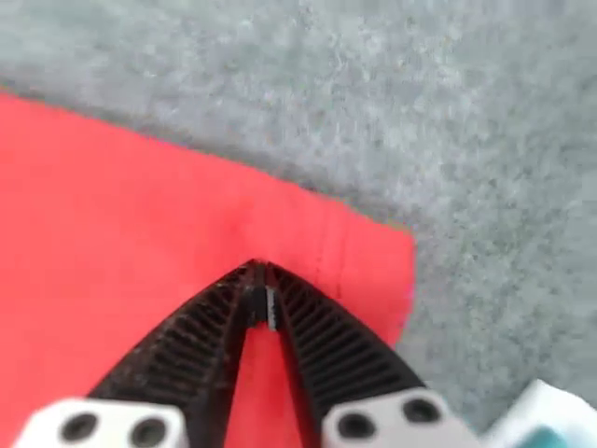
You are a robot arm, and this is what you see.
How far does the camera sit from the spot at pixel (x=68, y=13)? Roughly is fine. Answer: 5 inches.
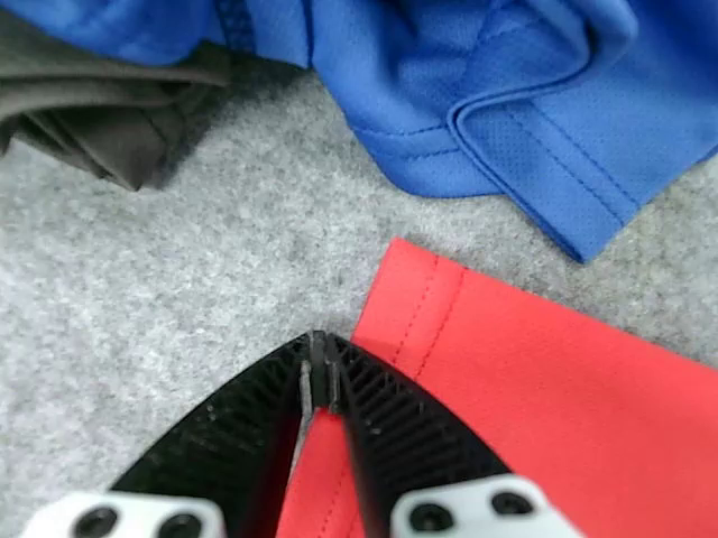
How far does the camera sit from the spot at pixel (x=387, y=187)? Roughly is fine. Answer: 5 inches.
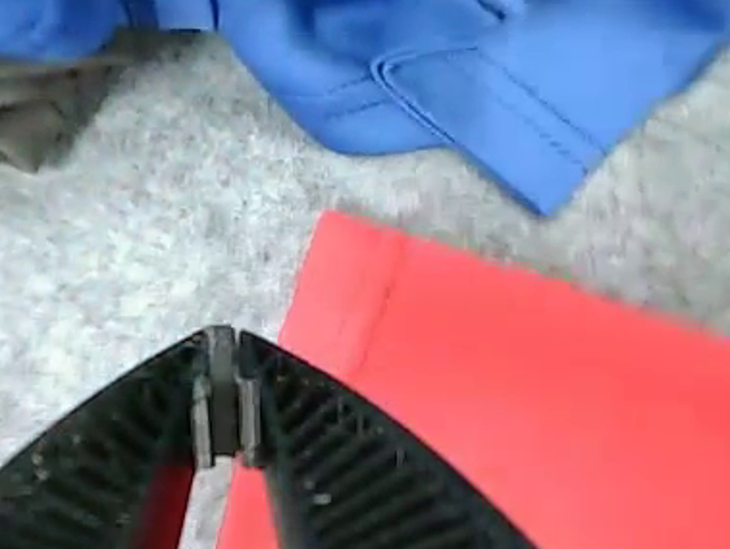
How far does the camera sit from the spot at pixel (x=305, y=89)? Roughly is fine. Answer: 7 inches.
